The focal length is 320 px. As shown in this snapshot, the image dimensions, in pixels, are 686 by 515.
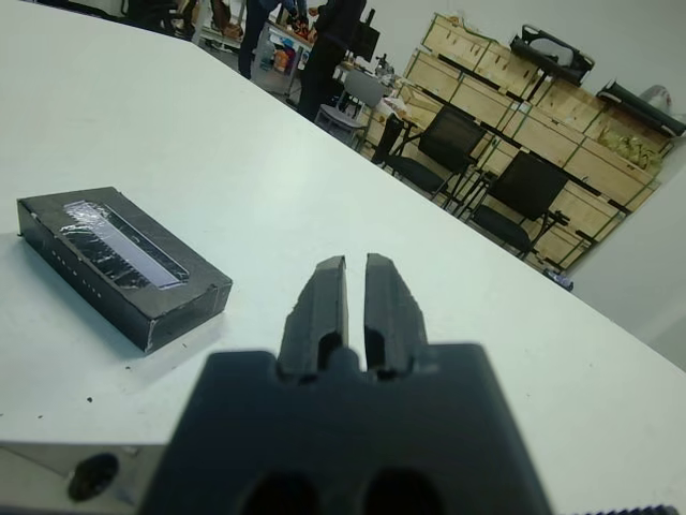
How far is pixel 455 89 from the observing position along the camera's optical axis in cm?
299.4

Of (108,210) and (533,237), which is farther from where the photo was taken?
(533,237)

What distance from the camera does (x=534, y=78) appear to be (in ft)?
8.795

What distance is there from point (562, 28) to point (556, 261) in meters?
1.947

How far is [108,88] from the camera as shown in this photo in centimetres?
38.5

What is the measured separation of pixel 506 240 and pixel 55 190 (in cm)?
249.4

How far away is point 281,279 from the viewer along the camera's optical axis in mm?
256

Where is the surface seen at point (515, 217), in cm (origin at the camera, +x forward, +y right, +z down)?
(268.6, 136.1, -49.2)

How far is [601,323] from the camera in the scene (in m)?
0.531

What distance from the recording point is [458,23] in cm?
287.7

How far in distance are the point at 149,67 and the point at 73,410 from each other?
58.8 cm

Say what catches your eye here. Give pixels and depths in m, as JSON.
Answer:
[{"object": "lid", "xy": [120, 251], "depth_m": 0.179}]

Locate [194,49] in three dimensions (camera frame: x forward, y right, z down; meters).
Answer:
(0.753, -0.381, -0.539)

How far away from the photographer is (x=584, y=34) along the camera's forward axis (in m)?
2.535

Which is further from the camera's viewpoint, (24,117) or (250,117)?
(250,117)

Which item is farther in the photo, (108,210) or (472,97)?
(472,97)

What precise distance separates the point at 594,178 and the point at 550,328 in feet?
9.467

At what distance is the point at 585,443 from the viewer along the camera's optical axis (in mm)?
268
